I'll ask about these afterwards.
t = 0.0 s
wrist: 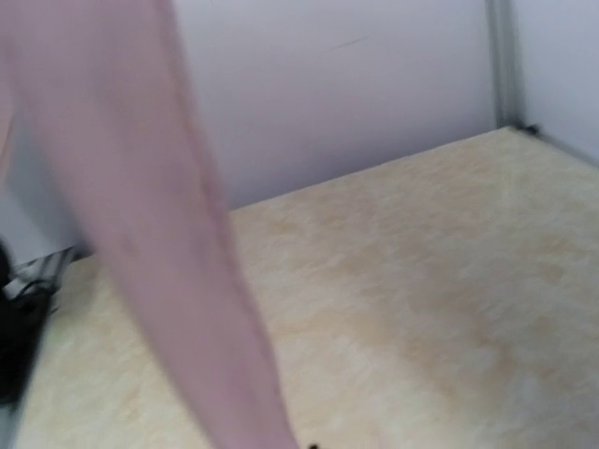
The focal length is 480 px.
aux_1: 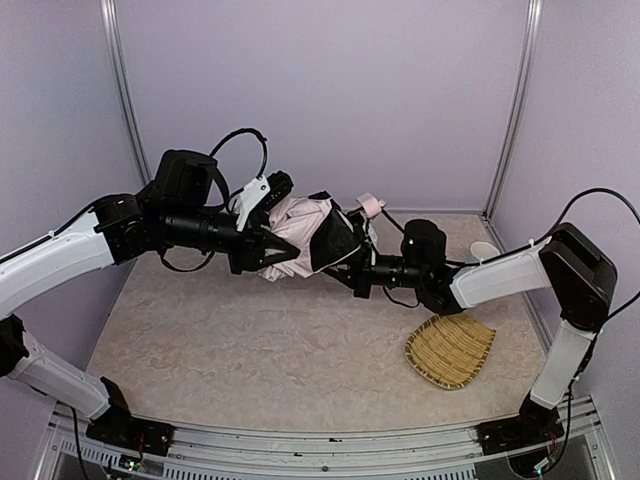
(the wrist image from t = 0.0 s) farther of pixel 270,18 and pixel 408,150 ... pixel 408,150
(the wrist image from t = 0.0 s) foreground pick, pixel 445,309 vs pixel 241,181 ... pixel 445,309
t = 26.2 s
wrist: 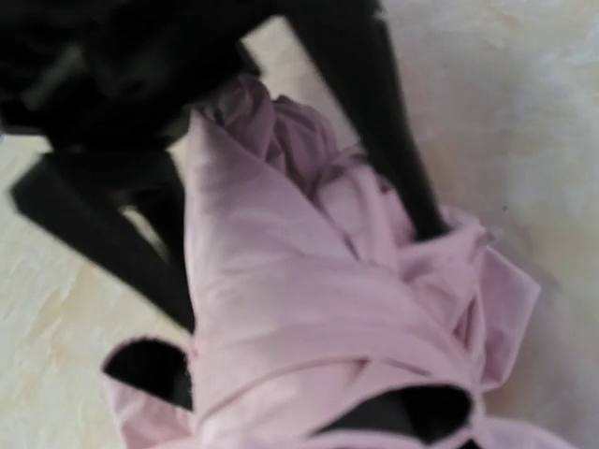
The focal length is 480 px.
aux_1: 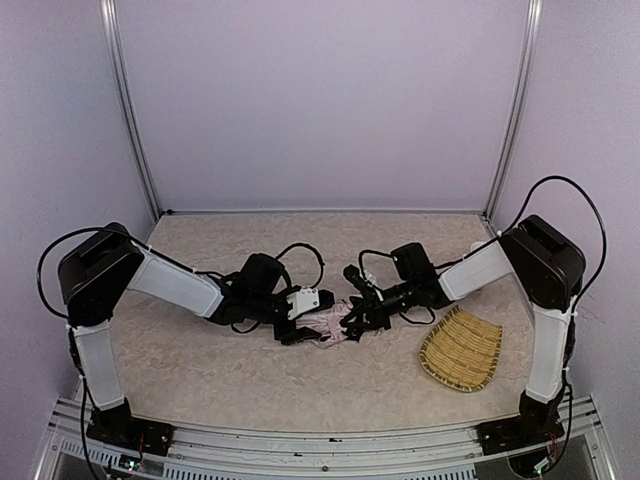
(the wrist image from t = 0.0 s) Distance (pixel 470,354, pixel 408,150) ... 464 mm
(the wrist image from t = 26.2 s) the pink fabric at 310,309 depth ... 80 mm
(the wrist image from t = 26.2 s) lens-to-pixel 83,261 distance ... 220 mm
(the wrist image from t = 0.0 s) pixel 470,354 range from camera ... 353 mm
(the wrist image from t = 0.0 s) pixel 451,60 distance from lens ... 709 mm
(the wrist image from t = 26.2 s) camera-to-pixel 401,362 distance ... 72 mm
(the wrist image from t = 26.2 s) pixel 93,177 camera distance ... 130 mm
